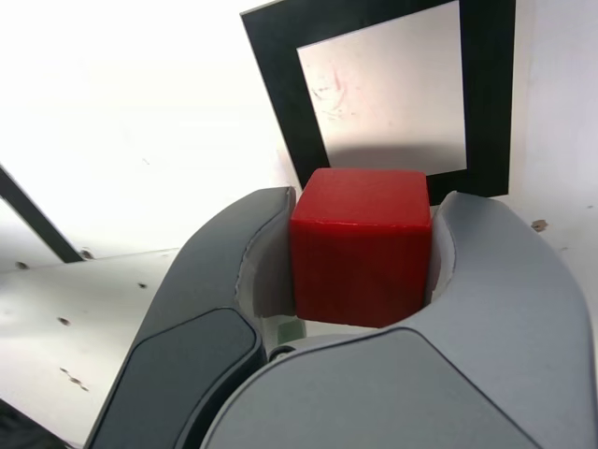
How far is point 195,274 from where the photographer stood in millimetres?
86

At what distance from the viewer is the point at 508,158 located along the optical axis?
0.529ft

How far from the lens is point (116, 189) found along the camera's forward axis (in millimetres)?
210

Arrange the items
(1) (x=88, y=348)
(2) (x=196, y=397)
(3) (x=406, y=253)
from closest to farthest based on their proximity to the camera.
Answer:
(2) (x=196, y=397) → (3) (x=406, y=253) → (1) (x=88, y=348)

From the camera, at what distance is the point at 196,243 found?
9.5 centimetres

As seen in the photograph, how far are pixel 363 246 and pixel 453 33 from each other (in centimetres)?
9.3

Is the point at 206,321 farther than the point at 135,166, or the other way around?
the point at 135,166

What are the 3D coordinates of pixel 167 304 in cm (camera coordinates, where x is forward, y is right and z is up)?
(7.9, -2.8, -1.7)

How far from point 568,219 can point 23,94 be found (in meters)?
0.275

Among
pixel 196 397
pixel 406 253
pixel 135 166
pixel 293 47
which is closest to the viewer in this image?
pixel 196 397

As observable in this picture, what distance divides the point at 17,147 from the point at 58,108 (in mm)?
44

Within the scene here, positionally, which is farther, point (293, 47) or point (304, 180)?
point (304, 180)

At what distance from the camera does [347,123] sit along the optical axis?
163 millimetres

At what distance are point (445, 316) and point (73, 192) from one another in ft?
0.733

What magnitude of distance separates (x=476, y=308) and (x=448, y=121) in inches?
4.45

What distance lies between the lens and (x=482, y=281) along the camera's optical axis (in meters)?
0.071

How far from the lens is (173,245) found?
23.1 centimetres

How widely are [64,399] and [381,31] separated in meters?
0.508

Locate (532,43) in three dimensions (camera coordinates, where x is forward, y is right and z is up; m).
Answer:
(0.133, 0.087, 0.067)

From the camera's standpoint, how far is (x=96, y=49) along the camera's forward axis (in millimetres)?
160

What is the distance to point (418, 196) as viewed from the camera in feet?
0.367

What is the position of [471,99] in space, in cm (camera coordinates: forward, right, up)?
(14.8, 7.2, 5.1)

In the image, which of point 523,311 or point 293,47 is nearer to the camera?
point 523,311
